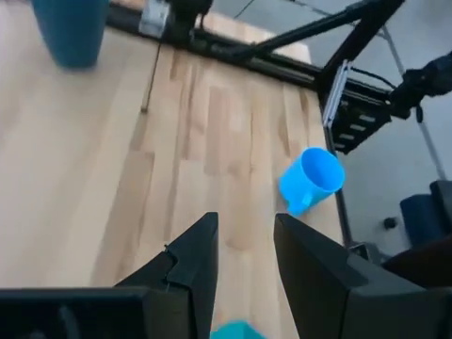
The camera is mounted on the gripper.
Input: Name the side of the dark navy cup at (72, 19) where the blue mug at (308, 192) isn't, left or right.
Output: left
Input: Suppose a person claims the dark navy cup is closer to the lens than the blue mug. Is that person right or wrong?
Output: right
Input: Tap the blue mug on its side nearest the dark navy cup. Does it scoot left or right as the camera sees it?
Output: right
